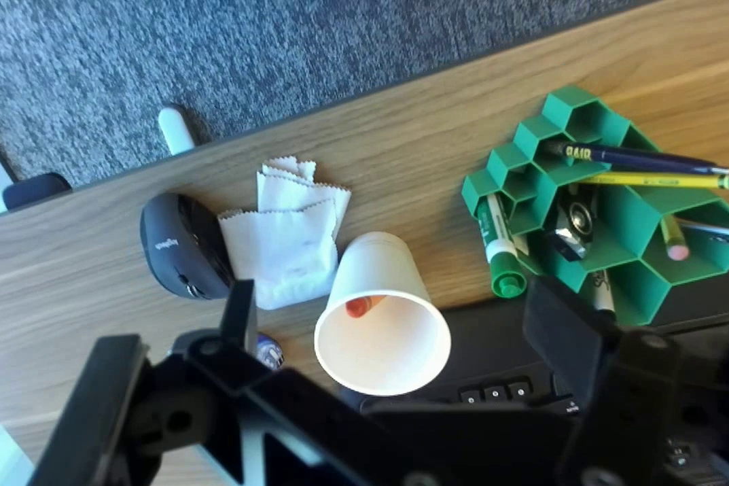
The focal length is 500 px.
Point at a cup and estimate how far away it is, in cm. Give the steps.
Location: (375, 266)
Opposite edges: (341, 260), (407, 392)
Apparent span = sqrt((407 - 341)^2 + (392 - 260)^2) = 148 px
True span ≈ 10.8 cm
Distance from the camera = focal length * true span / apparent span = 500 * 10.8 / 148 = 36.5 cm
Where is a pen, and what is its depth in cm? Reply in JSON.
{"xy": [487, 228], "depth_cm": 32.5}
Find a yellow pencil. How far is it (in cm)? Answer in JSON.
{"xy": [650, 179], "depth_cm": 27.7}
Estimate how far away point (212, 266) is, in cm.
40.4
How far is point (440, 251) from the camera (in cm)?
40.7
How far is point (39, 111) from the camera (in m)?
1.18
